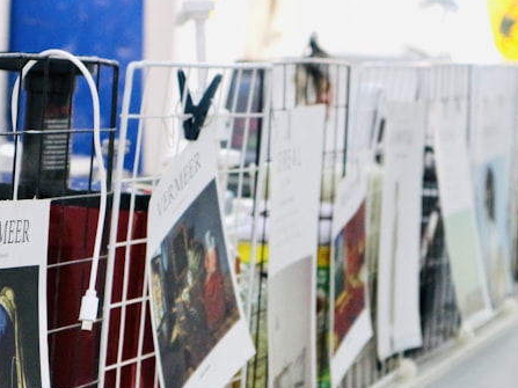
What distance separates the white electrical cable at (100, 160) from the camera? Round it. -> The z-distance from the camera to the white electrical cable at (100, 160) is 1.3 m.
